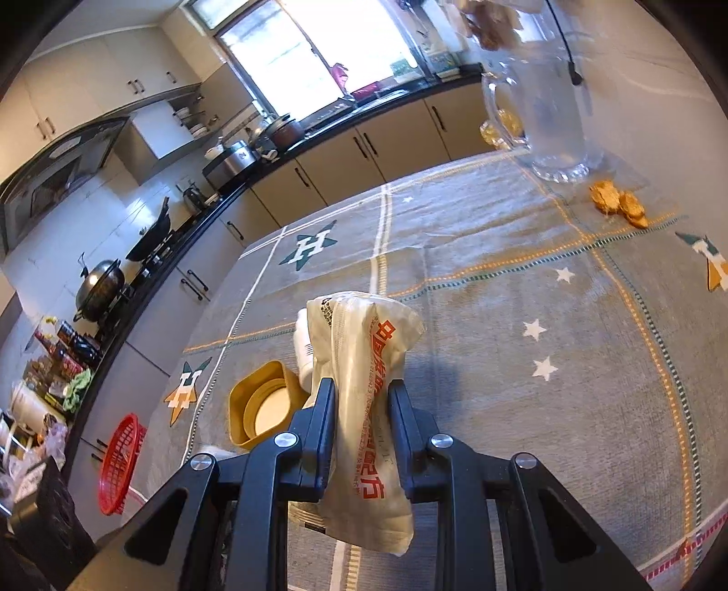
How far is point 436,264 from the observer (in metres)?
0.244

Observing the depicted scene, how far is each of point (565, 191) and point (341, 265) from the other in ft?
0.911

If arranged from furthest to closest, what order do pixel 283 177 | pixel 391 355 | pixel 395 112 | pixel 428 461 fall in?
pixel 283 177 → pixel 395 112 → pixel 391 355 → pixel 428 461

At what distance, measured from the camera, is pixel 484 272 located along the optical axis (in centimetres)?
21.0

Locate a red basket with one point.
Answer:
(119,459)

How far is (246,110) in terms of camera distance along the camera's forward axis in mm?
1505

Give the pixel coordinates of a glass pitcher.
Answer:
(546, 114)

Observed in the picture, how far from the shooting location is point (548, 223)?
207mm

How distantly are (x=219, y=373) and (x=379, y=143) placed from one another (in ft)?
4.308

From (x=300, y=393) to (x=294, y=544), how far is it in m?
0.110

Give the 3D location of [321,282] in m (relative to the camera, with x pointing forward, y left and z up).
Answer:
(0.318, 0.043, 0.036)

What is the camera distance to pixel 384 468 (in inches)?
3.63

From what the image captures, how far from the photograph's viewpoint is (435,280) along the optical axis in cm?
23.1

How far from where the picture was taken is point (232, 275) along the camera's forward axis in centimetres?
49.6

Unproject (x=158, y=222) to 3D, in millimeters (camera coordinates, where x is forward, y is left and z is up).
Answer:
(1016, 951, 432)

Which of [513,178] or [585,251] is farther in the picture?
[513,178]

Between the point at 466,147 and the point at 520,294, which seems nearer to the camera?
the point at 520,294

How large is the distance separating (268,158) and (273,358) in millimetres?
1887

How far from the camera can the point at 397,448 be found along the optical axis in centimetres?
8.1
